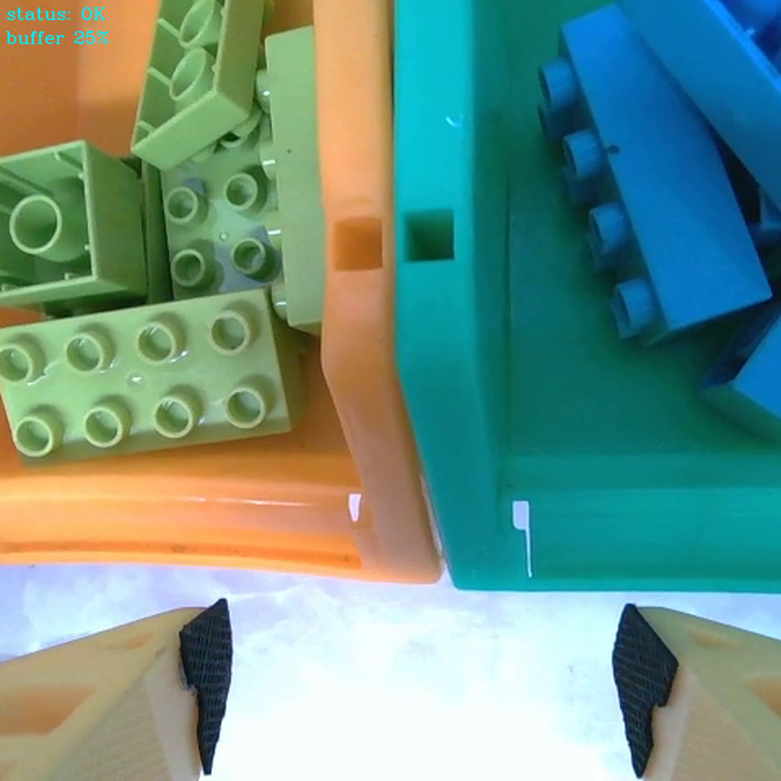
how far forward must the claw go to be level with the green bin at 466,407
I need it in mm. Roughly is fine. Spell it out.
Ten millimetres
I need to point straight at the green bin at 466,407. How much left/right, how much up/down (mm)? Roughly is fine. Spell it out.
Right: six millimetres, up: thirty-three millimetres
